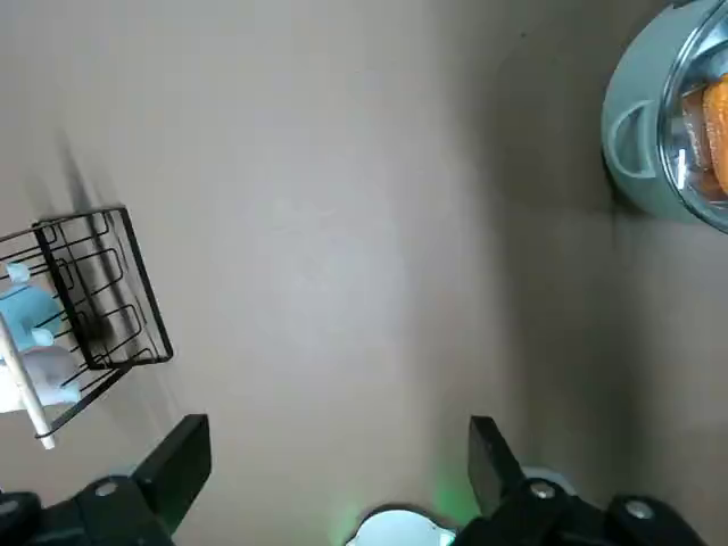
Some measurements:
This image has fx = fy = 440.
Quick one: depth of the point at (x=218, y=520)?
73.9 centimeters from the camera.
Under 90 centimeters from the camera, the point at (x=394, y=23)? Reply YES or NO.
YES
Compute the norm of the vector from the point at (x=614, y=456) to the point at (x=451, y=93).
Roughly 56.2 centimeters.
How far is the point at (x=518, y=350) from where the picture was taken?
Around 60.6 centimeters.
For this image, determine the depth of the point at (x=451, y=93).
Estimated at 51.8 centimeters.
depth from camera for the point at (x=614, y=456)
Close to 64.2 centimeters.
